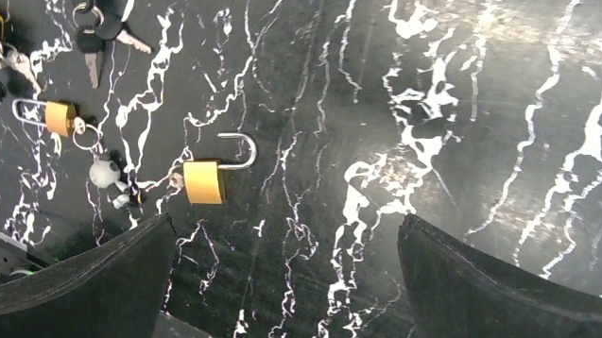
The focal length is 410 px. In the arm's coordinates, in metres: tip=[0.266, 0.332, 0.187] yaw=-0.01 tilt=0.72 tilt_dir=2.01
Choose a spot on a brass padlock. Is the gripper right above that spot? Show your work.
Brass padlock: pixel (60, 110)
Spot straight below the gripper: (357, 142)
Offset right in the image ≈ -0.272 m
Offset up in the image ≈ 0.017 m
Image right, in the arm's axes = (cos(yaw), sin(yaw)) = (cos(-0.01), sin(-0.01)) = (1.000, -0.010)
Image up, in the arm's axes = (-sin(yaw), cos(yaw)) = (0.010, 1.000)
Move = offset right × image right + offset up × image up = -0.272 × (1.000, -0.010) + 0.017 × (0.010, 1.000) = (-0.272, 0.020) m
Goal = tip + move = (0.266, 0.332) + (-0.272, 0.020) = (-0.006, 0.352) m
Distance to move = √((-0.272)² + 0.020²) = 0.273 m
Lined up (within 0.02 m)? 0.273 ≥ 0.02, so no
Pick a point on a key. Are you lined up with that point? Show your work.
Key: pixel (112, 30)
Spot straight below the gripper: (357, 142)
Offset right in the image ≈ -0.205 m
Offset up in the image ≈ 0.085 m
Image right, in the arm's axes = (cos(yaw), sin(yaw)) = (cos(-0.01), sin(-0.01)) = (1.000, -0.010)
Image up, in the arm's axes = (-sin(yaw), cos(yaw)) = (0.010, 1.000)
Move = offset right × image right + offset up × image up = -0.205 × (1.000, -0.010) + 0.085 × (0.010, 1.000) = (-0.204, 0.087) m
Goal = tip + move = (0.266, 0.332) + (-0.204, 0.087) = (0.062, 0.419) m
Distance to move = √((-0.204)² + 0.087²) = 0.222 m
Lined up (within 0.02 m)? 0.222 ≥ 0.02, so no
